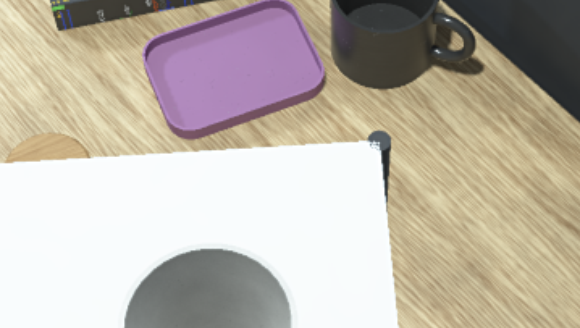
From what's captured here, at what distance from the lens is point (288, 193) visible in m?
0.807

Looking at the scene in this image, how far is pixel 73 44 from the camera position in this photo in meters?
1.216

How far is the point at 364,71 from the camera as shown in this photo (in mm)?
1168

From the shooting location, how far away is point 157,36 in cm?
119.9

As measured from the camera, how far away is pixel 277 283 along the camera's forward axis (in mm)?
700

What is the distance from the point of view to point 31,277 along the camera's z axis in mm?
786

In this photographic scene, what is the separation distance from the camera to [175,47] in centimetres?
120.7

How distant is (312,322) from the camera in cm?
76.9
